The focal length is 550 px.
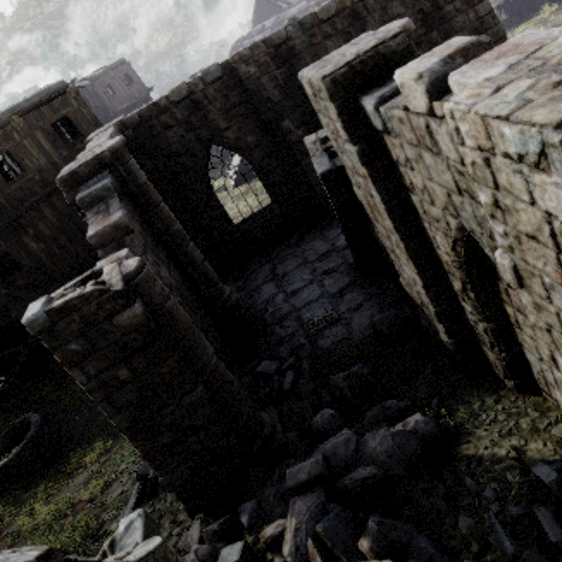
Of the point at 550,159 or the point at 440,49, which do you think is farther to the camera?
the point at 440,49

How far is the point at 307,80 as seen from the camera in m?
7.62

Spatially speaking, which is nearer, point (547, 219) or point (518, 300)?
point (547, 219)

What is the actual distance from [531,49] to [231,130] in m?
14.0

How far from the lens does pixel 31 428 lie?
14.9 meters

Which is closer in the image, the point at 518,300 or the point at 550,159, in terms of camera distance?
the point at 550,159

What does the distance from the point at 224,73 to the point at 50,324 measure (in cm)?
1124

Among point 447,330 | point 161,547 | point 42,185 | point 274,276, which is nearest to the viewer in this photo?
point 161,547

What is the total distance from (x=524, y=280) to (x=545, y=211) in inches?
44.7

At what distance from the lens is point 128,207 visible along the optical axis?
1189 centimetres

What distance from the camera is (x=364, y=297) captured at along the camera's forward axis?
13.6 metres

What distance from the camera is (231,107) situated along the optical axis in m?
16.8

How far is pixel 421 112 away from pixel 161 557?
4.38m

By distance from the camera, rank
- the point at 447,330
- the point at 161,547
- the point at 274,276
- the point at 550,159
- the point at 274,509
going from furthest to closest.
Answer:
the point at 274,276
the point at 447,330
the point at 274,509
the point at 161,547
the point at 550,159

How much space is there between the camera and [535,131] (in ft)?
9.72

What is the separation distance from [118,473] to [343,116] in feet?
30.5

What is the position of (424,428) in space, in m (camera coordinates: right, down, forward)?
(2.13, 2.11, 8.34)

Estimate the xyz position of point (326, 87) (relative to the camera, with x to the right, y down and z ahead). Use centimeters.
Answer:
(61, -258, 699)

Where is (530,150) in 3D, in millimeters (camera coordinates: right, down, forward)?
(1474, -779, 3137)

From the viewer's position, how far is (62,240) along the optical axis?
2027 centimetres

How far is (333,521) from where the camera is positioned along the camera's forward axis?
286 inches

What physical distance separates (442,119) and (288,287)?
11.2 meters

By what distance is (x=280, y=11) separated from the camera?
66.3 metres
